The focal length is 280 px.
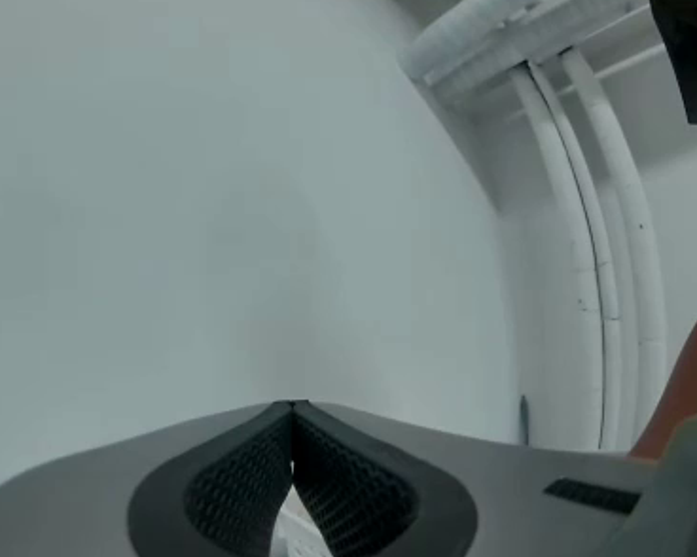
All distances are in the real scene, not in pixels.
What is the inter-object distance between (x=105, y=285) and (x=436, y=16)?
1789 millimetres

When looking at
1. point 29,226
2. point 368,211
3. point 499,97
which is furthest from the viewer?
point 499,97

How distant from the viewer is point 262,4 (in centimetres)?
48.1

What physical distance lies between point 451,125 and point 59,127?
115.6 cm

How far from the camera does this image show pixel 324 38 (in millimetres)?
600

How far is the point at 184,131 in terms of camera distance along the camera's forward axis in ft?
1.110

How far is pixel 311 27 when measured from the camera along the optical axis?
0.577m

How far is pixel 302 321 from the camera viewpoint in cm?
43.1

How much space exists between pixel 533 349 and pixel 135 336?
127.8 cm

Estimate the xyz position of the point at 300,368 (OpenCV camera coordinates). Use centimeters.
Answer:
(-7.0, 13.6, 41.7)

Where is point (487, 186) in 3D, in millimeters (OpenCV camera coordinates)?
(580, -366, 1120)

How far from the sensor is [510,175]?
111.5 centimetres

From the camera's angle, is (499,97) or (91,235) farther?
(499,97)

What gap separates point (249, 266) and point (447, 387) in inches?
22.22

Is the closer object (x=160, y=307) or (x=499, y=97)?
(x=160, y=307)

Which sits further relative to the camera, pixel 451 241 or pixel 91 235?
pixel 451 241

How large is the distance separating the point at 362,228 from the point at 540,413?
43.02 inches

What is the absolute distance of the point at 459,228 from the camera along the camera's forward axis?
0.850m

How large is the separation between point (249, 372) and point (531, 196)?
3.956 ft

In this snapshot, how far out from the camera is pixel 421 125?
82.4 centimetres

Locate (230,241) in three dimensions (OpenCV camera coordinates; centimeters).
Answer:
(-16.3, -5.1, 36.9)

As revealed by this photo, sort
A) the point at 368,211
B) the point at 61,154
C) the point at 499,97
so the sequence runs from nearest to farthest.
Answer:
the point at 61,154 < the point at 368,211 < the point at 499,97

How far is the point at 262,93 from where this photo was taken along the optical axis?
443mm
